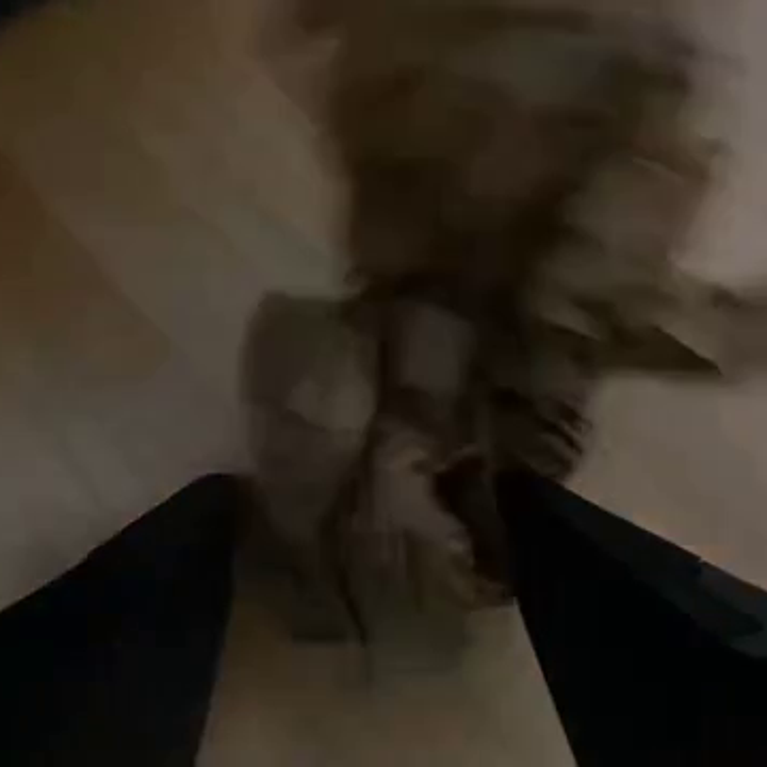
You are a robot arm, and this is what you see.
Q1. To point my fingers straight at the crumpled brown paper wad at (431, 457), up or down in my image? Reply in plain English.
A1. It's up.

